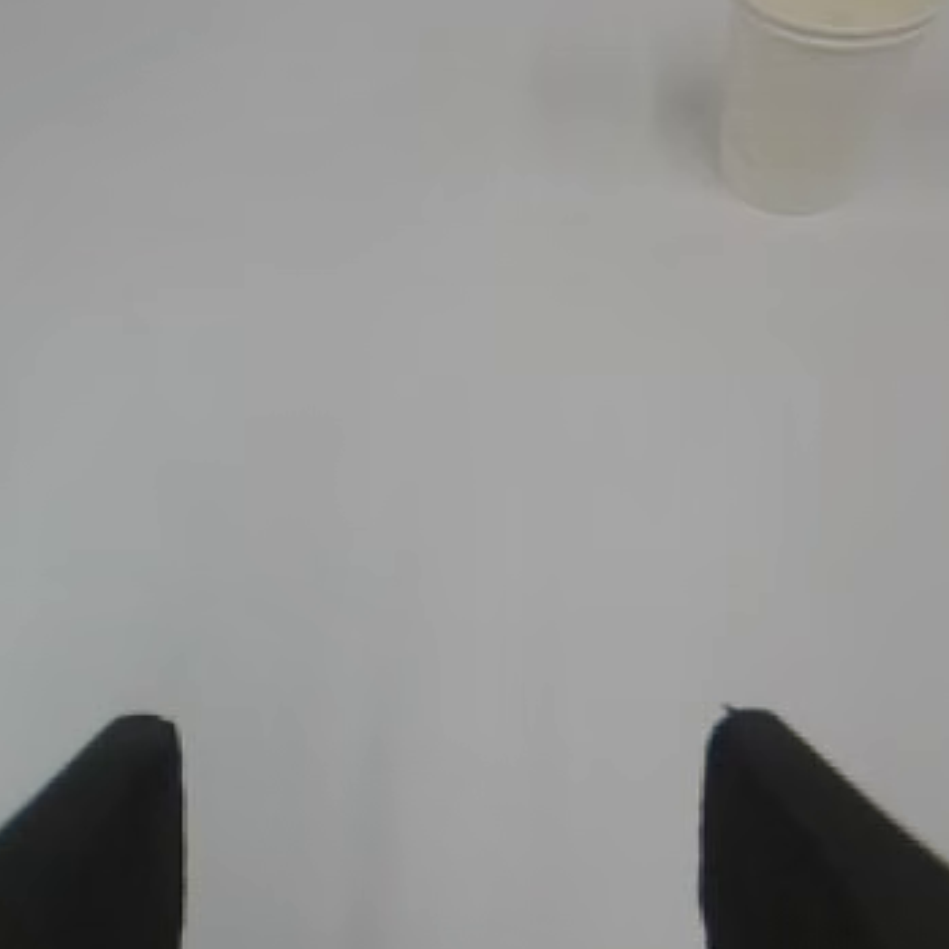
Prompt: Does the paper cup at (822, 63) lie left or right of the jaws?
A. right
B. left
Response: A. right

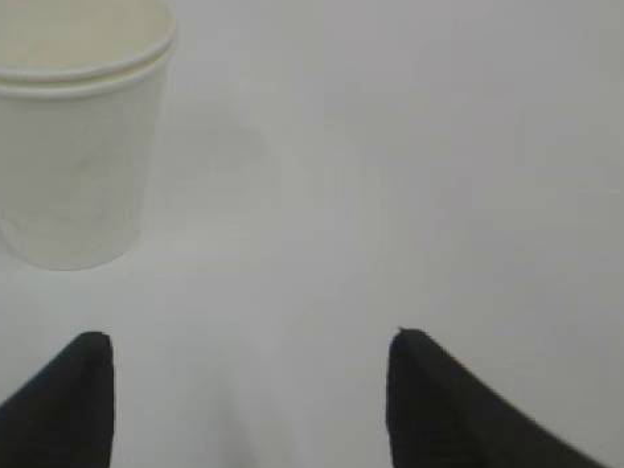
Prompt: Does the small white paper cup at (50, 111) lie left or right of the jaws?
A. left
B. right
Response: A. left

